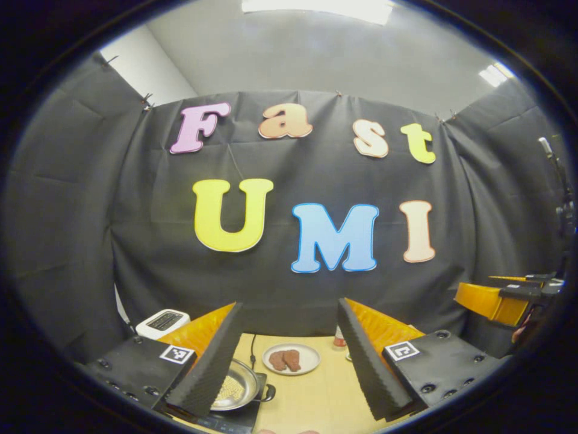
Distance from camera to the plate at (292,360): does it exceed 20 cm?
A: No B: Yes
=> B
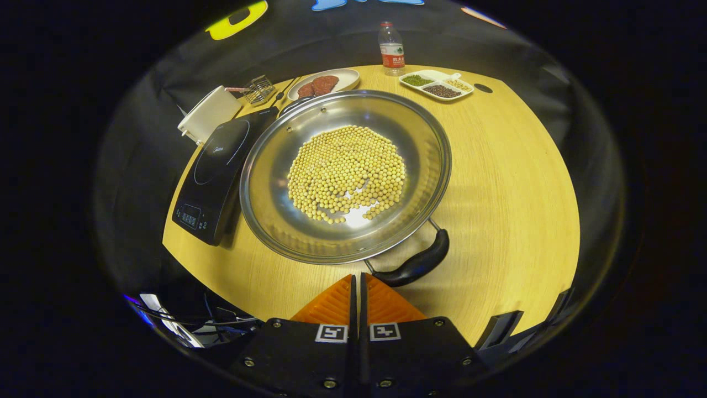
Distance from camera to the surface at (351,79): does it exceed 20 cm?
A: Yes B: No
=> A
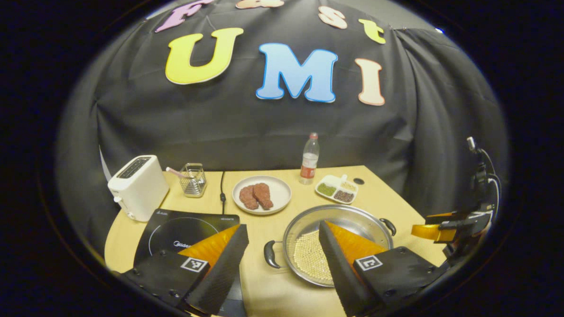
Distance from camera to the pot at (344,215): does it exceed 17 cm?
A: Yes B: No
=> A
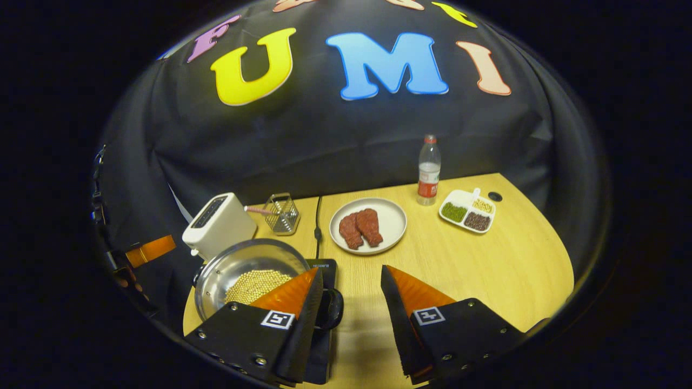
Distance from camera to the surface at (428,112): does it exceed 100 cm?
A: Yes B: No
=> B
